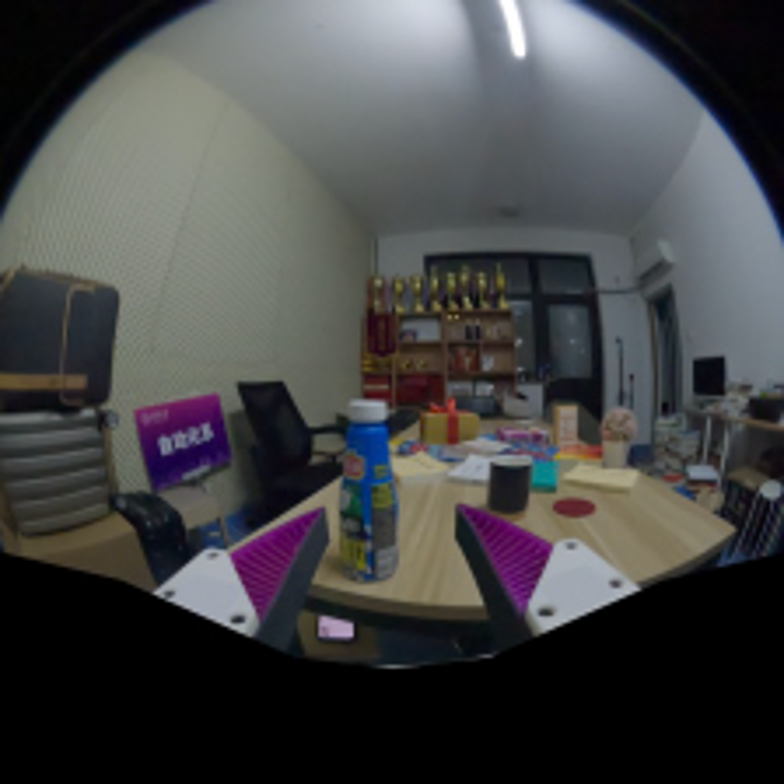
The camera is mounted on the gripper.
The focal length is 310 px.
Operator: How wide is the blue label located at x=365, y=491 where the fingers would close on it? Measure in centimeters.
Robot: About 6.3 centimeters
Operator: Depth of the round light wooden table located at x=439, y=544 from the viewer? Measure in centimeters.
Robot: About 41.5 centimeters
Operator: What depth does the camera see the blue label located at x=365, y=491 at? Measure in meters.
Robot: About 0.322 meters
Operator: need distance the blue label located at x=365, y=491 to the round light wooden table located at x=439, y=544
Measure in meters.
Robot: About 0.181 meters
